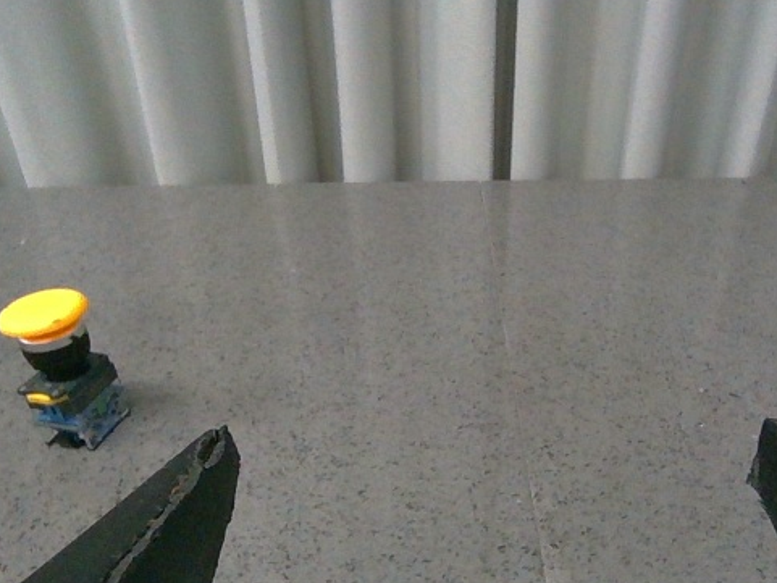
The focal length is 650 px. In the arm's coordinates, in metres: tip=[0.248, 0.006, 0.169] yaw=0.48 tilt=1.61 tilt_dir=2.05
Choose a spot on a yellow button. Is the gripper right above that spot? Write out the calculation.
Yellow button: pixel (42, 314)
Where the gripper would land: below the image
Error right in the image ≈ -0.190 m
Error up in the image ≈ 0.183 m
Image right, in the arm's axes = (cos(yaw), sin(yaw)) = (cos(0.48), sin(0.48)) = (0.887, 0.462)
Image up, in the arm's axes = (-sin(yaw), cos(yaw)) = (-0.462, 0.887)
Move = error right * image right + error up * image up = -0.190 * (0.887, 0.462) + 0.183 * (-0.462, 0.887) = (-0.253, 0.075) m
New position = tip + move = (0.248, 0.006) + (-0.253, 0.075) = (-0.005, 0.081) m
Distance to move = sqrt((-0.253)^2 + 0.075^2) = 0.264 m
Lined up (within 0.02 m)? 0.264 >= 0.02, so no
